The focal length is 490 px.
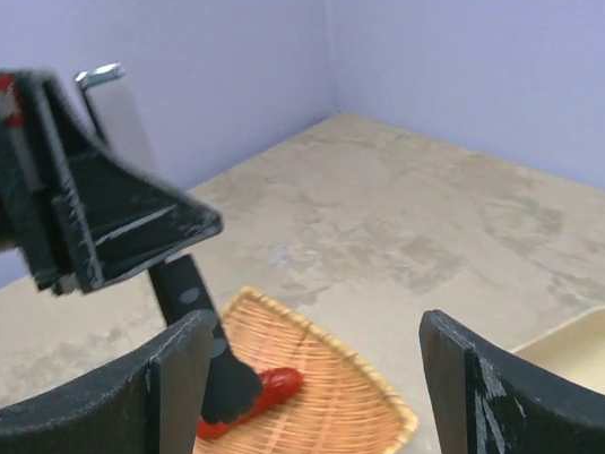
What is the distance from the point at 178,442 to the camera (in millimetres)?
111

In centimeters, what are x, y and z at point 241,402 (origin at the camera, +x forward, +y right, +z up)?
(30.3, -3.8, -10.9)

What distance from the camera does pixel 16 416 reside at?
0.071 metres

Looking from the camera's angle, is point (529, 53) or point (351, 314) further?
point (529, 53)

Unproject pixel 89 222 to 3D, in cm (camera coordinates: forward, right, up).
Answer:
(23.6, -10.0, 0.2)

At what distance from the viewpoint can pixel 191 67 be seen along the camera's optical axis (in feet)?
2.252

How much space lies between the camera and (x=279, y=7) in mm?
749

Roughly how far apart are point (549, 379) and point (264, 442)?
0.328m

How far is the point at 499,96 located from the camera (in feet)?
2.155

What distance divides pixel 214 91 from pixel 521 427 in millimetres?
704

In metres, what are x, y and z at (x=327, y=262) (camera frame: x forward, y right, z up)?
(0.551, 0.028, -0.040)

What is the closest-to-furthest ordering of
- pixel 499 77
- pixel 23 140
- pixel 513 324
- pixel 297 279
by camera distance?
1. pixel 23 140
2. pixel 513 324
3. pixel 297 279
4. pixel 499 77

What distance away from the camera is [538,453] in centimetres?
7.1

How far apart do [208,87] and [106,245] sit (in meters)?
0.517

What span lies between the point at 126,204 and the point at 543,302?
0.394m

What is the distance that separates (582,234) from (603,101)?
0.162 metres

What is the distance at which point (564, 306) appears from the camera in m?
0.454

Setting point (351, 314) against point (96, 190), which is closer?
point (96, 190)

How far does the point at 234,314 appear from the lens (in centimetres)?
45.7

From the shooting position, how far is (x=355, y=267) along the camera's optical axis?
538mm

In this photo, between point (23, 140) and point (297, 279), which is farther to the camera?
point (297, 279)

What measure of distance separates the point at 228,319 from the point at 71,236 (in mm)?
250

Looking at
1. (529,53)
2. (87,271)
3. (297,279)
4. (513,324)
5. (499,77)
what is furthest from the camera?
(499,77)
